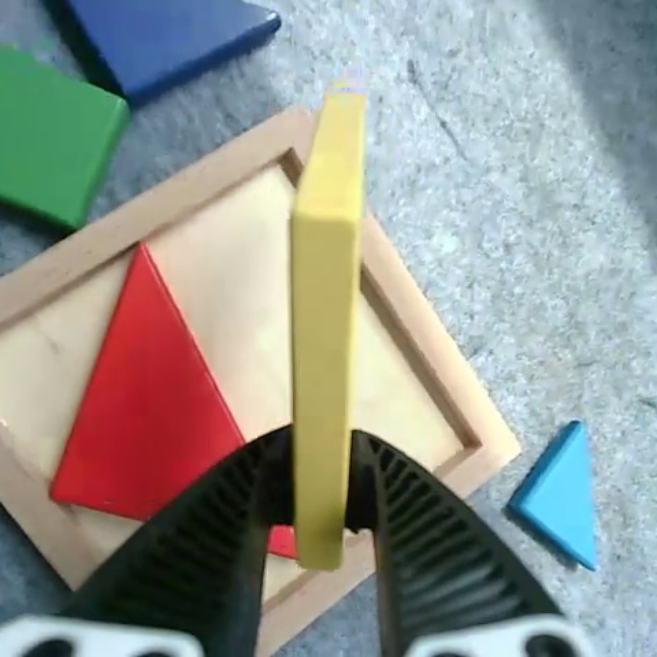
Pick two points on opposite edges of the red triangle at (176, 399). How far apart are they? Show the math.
Physical span ≈ 3.8 cm
Endpoints: (93, 370), (236, 421)
Span in pixels = sqrt((236 - 93)^2 + (421 - 370)^2) = 152 px
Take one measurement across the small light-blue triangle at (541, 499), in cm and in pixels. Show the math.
Physical span ≈ 2.7 cm
Endpoints: (507, 504), (591, 494)
Span in pixels = sqrt((591 - 507)^2 + (504 - 494)^2) = 85 px
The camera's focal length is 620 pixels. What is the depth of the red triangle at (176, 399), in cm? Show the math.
Distance from the camera = focal length * physical span / span in pixels = 620 * 3.8 / 152 = 15.5 cm
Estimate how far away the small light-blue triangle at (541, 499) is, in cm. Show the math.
Distance from the camera = focal length * physical span / span in pixels = 620 * 2.7 / 85 = 19.7 cm
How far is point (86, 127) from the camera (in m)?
0.15
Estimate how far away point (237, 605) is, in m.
0.08
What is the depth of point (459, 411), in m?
0.18
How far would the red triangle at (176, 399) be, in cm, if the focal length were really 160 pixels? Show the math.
Distance from the camera = focal length * physical span / span in pixels = 160 * 3.8 / 152 = 4.0 cm
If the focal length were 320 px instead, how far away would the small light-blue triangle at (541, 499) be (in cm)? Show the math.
Distance from the camera = focal length * physical span / span in pixels = 320 * 2.7 / 85 = 10.2 cm
